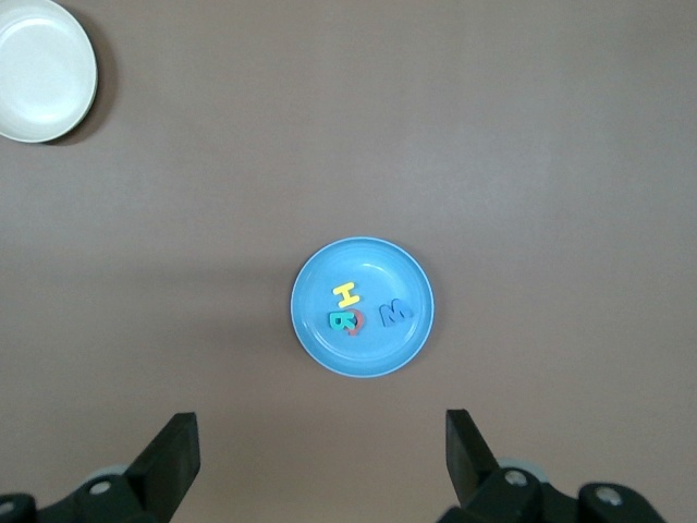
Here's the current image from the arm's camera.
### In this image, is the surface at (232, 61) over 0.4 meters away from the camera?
yes

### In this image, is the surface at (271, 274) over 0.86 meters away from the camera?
no

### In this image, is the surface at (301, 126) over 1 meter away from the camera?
no

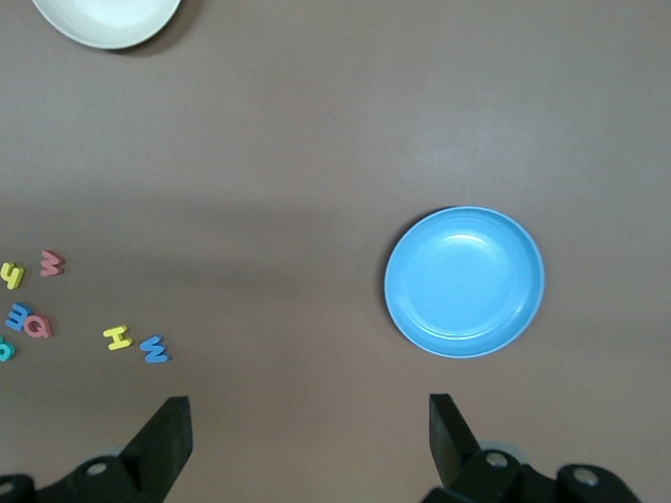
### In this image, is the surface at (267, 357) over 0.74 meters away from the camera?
no

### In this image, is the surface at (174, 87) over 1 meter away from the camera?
no

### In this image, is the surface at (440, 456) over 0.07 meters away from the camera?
yes

